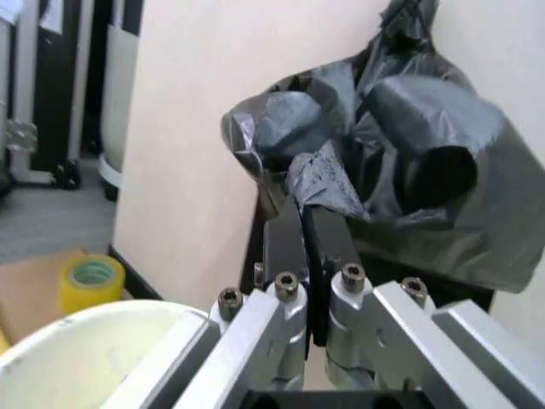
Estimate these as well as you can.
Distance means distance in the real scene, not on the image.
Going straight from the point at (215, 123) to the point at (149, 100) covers 219 mm.
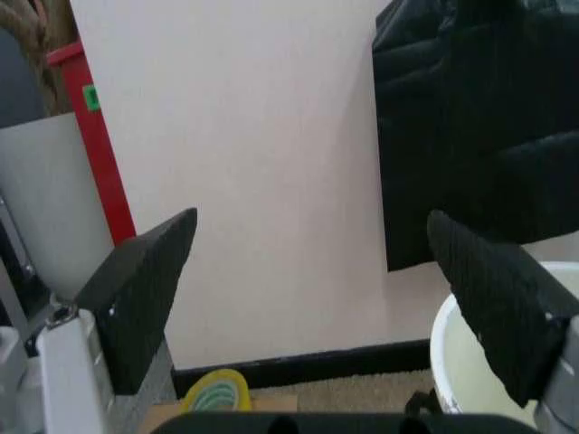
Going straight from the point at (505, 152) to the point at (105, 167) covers 779 mm.
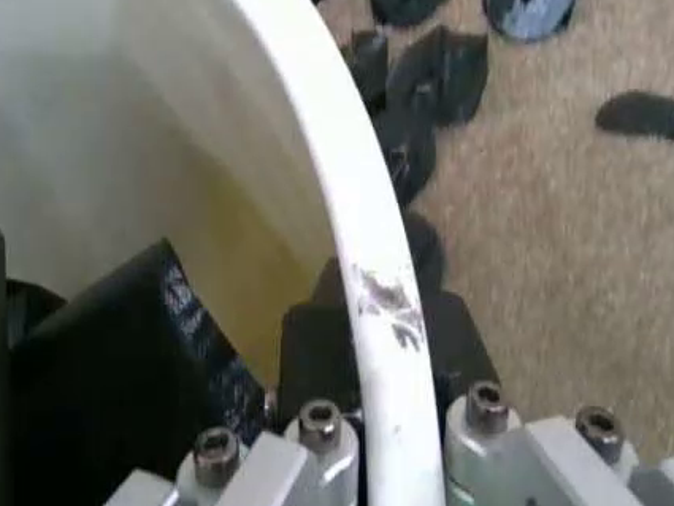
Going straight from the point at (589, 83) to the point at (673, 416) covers 164 mm.
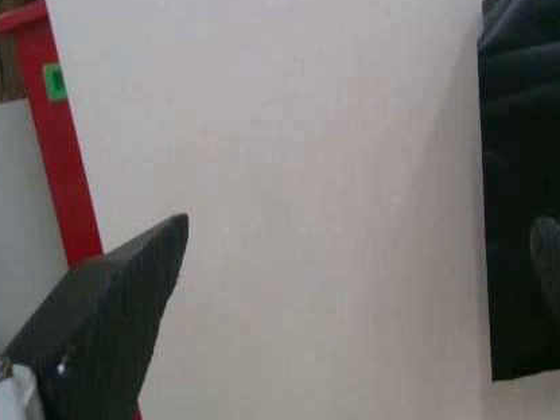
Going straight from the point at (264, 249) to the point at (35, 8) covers 438 mm.
